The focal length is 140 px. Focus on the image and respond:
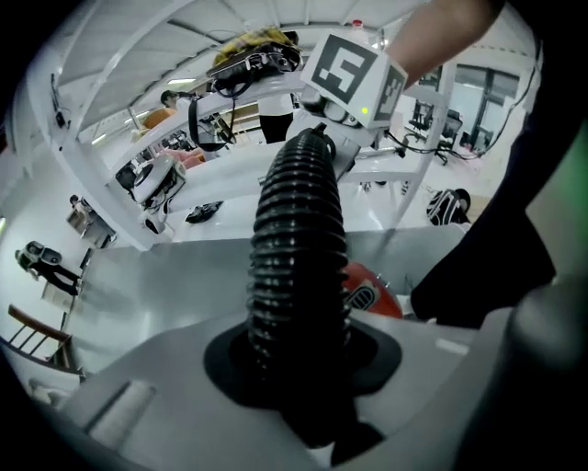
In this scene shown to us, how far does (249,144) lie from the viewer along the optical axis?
3126mm

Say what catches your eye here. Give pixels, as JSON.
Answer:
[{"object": "ribbed vacuum hose", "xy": [298, 240]}]

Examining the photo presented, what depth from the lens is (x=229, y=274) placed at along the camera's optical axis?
716 millimetres

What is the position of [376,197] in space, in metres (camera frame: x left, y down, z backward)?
(-0.804, -0.391, -1.304)

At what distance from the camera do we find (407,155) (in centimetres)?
62.6

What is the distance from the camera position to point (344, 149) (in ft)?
0.46

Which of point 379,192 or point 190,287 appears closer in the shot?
point 190,287

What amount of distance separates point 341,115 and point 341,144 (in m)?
0.03

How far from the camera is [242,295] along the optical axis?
2.108ft

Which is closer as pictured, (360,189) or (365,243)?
(365,243)

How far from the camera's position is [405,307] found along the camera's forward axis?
480 mm

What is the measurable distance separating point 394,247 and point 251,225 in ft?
3.30

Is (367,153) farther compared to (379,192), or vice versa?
(379,192)

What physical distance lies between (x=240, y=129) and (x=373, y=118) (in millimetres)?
5534

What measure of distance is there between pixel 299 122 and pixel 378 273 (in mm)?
717

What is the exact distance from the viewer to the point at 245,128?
391.2 cm

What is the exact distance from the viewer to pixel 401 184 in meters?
1.45

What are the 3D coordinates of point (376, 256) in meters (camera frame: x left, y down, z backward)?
(-0.422, 0.115, -0.693)
